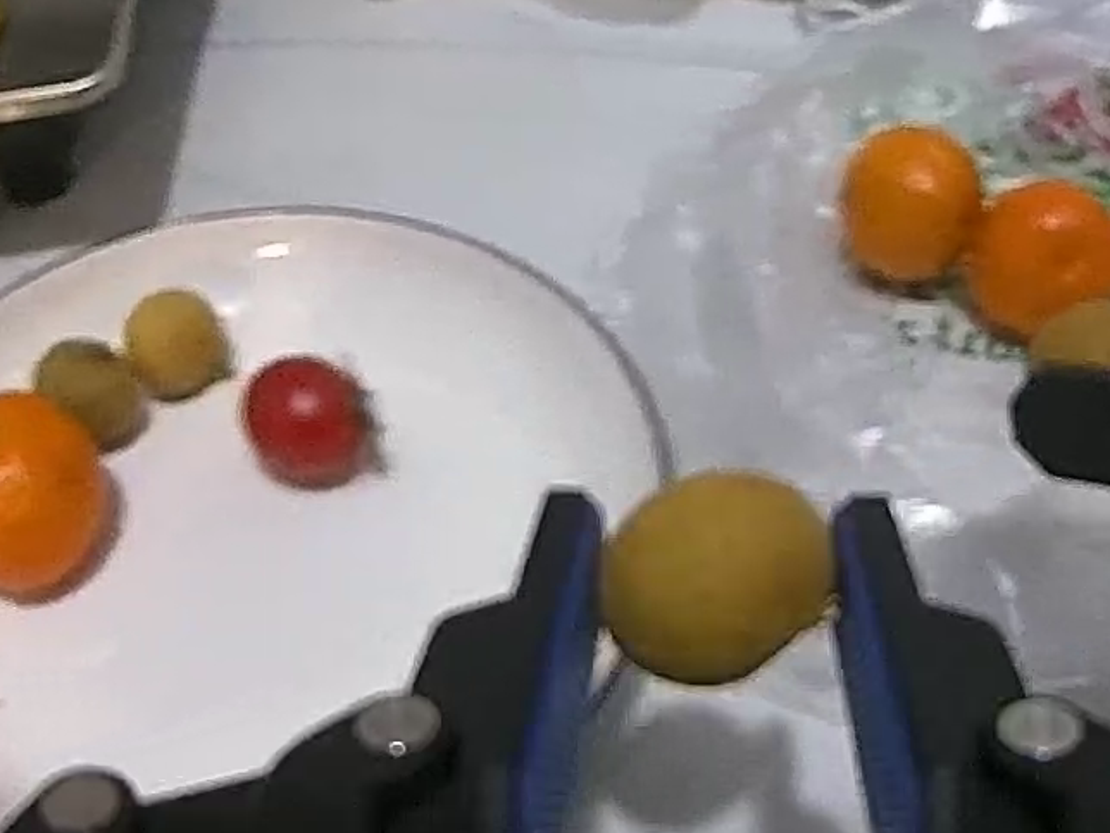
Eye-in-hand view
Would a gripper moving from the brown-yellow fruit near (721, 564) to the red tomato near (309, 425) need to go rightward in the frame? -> no
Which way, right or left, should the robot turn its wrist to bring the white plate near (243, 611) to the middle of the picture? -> left
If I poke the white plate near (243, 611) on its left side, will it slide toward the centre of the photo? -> yes
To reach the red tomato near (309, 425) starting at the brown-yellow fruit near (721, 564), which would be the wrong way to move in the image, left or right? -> right
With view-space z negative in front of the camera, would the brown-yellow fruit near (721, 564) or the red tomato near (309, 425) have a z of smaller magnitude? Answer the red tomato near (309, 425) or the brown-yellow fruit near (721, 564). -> the brown-yellow fruit
